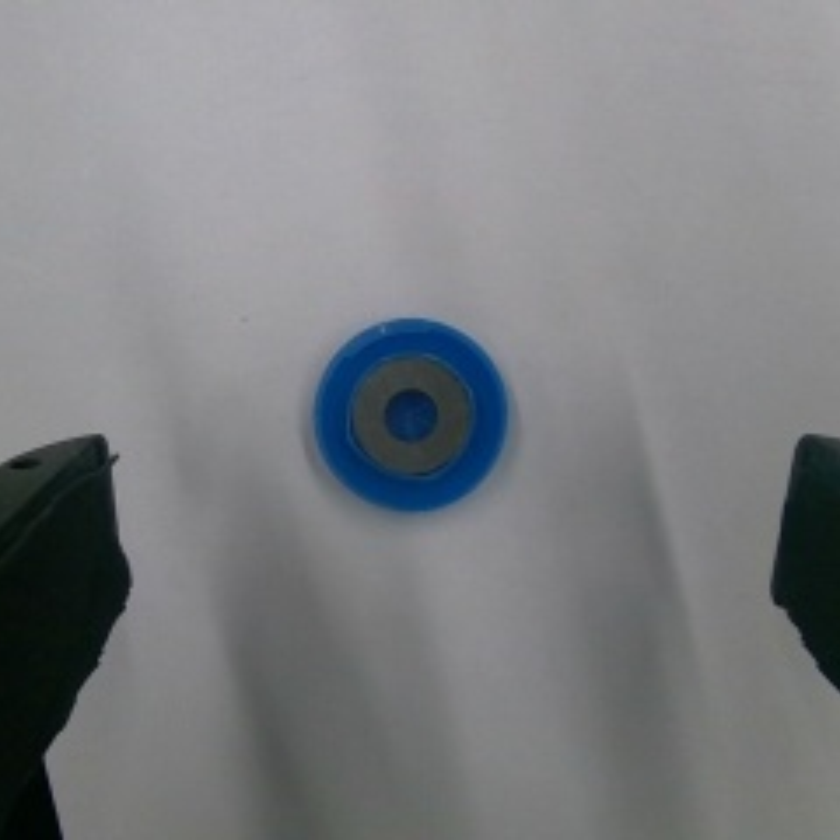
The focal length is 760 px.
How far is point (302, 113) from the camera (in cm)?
12.4
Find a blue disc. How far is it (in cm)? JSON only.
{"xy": [411, 393], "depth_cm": 11.7}
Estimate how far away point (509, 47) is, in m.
0.123
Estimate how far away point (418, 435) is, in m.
0.117
